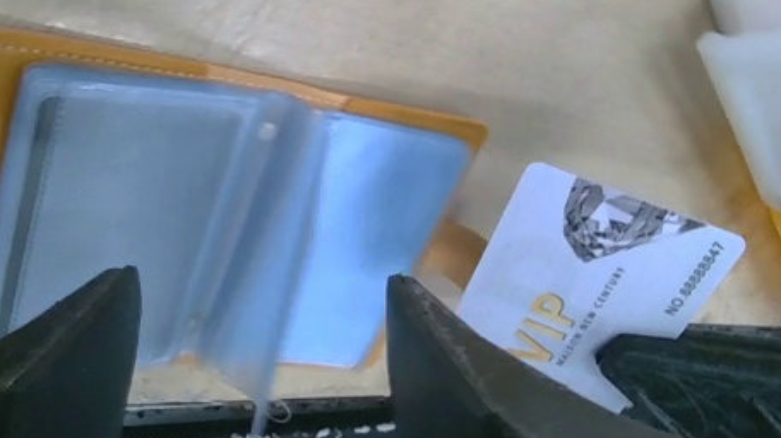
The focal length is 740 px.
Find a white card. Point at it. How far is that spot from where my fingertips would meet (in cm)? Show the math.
Where the fingertips would meet: pixel (259, 286), depth ≈ 14.8 cm
White card: pixel (603, 269), depth ≈ 18.7 cm
Ahead = object depth - fingertip depth = 18.7 - 14.8 = 3.9 cm
Right of the fingertips ≈ 8.6 cm
Down from the fingertips ≈ 0.2 cm
Distance = √(ahead² + right² + down²) = √(3.9² + 8.6² + 0.2²) = 9.4 cm
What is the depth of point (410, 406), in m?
0.114
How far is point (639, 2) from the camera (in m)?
0.253
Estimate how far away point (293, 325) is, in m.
0.243
